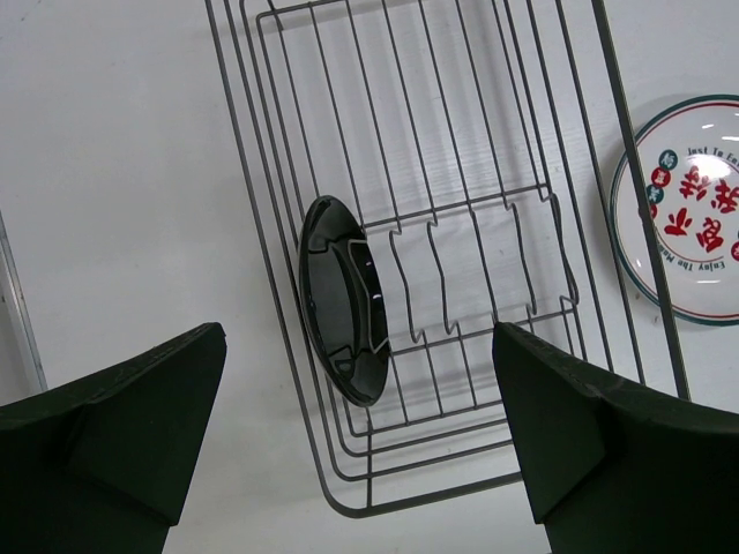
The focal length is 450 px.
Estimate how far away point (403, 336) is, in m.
0.40
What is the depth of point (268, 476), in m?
0.40
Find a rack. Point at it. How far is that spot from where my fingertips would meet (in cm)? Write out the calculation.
Where the fingertips would meet: at (355, 332), depth ≈ 14.9 cm
Rack: at (413, 110), depth ≈ 39.6 cm
Forward = object depth − fingertip depth = 39.6 − 14.9 = 24.7 cm
Right of the fingertips ≈ 4.2 cm
Down from the fingertips ≈ -16.9 cm
Straight-line distance = √(forward² + right² + down²) = √(24.7² + 4.2² + (-16.9)²) = 30.2 cm
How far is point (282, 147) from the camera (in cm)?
39.2
